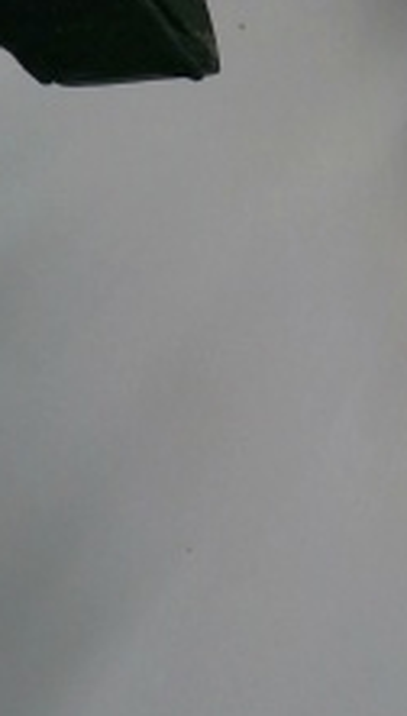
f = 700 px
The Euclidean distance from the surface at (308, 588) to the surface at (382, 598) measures forty-one millimetres.
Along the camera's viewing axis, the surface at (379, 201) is two hundred seventy-two millimetres out.
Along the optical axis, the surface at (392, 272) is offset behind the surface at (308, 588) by thirty-nine millimetres.
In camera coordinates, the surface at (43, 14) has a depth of seventy-five millimetres.
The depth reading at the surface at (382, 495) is two hundred sixty-two millimetres.
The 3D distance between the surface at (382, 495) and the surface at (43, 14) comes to two hundred twenty-four millimetres.
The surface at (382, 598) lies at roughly two hundred fifty-eight millimetres from the camera.
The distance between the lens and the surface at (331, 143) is two hundred fifty-six millimetres.
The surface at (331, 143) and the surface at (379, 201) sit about thirty-three millimetres from each other.
